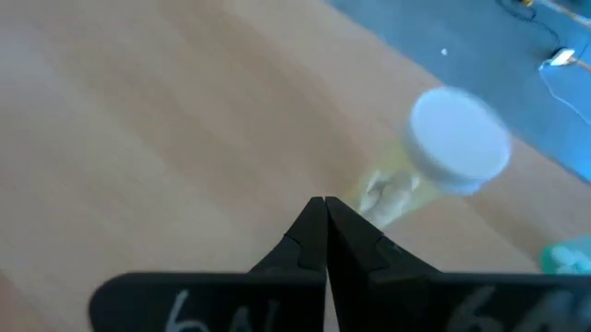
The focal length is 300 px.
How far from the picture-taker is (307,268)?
60 millimetres

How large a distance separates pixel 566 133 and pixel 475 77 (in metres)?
0.60

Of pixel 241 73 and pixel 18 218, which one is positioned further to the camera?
pixel 241 73

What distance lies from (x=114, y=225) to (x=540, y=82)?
2.41m

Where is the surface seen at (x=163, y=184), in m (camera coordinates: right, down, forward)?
(-0.052, 0.008, 0.119)

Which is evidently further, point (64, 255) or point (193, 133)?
point (193, 133)

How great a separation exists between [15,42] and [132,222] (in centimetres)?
10.6

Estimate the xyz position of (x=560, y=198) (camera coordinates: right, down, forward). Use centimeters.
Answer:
(13.5, 1.7, 15.0)

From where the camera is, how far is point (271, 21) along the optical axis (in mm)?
169

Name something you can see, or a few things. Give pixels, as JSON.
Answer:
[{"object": "translucent yellowish medicine bottle", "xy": [434, 166]}]

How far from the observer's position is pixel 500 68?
1823 millimetres

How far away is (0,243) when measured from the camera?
10.0cm

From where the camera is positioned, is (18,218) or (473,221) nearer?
(18,218)

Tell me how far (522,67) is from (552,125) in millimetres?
431

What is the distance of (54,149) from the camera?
0.384 feet

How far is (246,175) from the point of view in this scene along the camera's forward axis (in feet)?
0.41

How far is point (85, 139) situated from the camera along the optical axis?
12.1 centimetres

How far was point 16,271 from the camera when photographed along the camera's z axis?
0.10 metres
